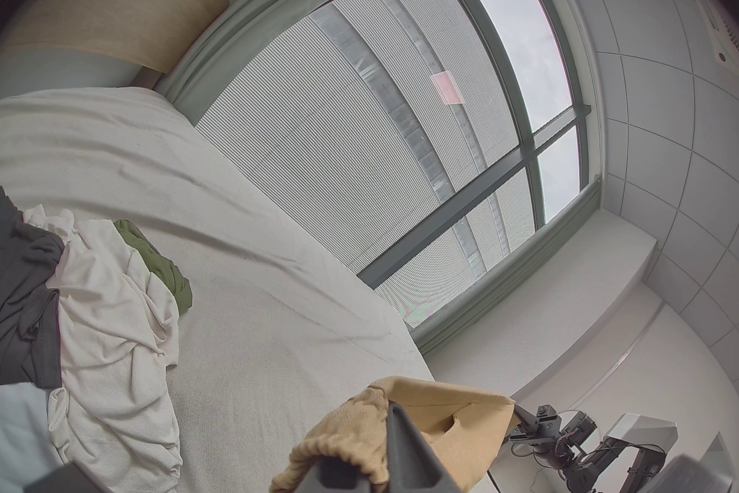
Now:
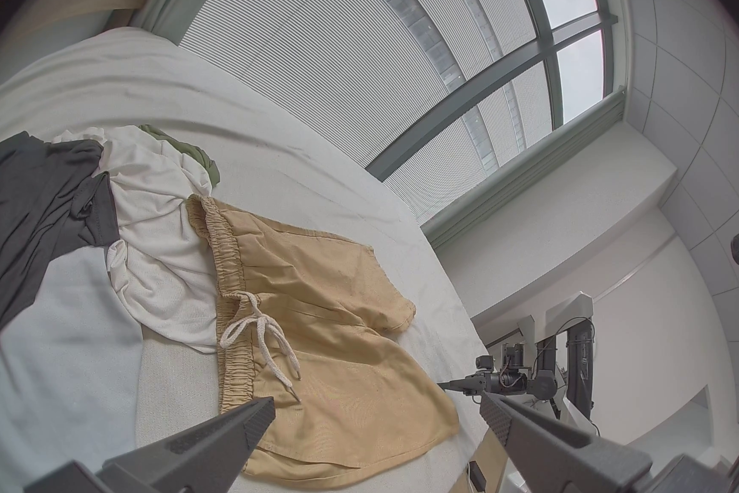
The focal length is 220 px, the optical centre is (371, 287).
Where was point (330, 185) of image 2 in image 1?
[318, 302]
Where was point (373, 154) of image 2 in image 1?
[367, 260]
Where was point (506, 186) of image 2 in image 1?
[494, 288]
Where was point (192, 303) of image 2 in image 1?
[139, 473]
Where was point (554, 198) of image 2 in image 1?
[541, 295]
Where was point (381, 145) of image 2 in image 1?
[374, 253]
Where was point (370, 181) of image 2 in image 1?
[362, 291]
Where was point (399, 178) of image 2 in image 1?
[392, 284]
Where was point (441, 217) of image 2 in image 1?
[431, 322]
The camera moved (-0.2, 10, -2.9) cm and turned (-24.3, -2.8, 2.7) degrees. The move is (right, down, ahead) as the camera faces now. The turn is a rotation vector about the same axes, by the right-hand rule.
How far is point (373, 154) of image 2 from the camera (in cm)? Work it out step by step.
Same point in image 1: (367, 260)
Lens distortion: too large to triangulate
Estimated depth ≈ 136.4 cm
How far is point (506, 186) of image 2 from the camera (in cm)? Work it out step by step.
Same point in image 1: (494, 288)
Lens distortion: too large to triangulate
Estimated depth ≈ 174.0 cm
